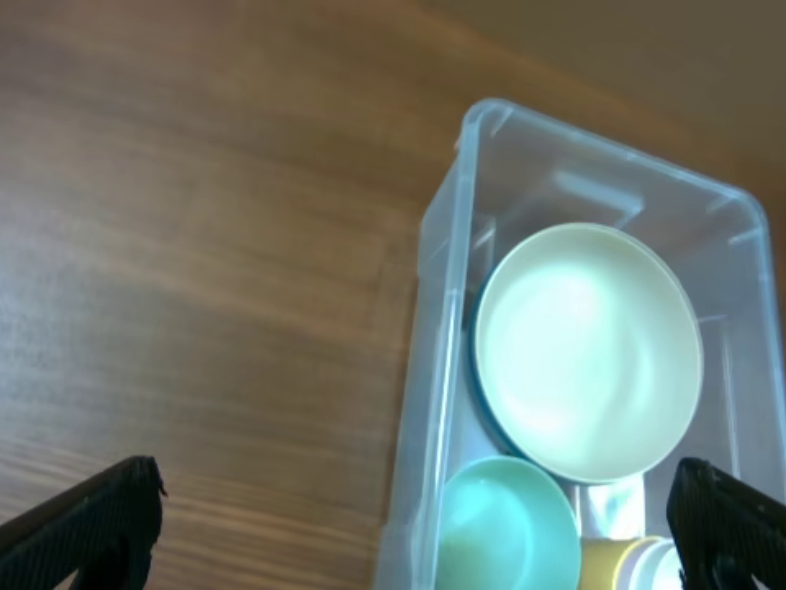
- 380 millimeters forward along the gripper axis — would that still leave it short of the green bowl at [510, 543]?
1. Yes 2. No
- 2. No
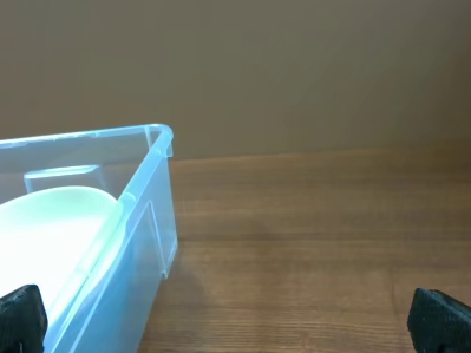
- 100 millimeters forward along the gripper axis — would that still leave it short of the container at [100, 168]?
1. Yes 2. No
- 1. Yes
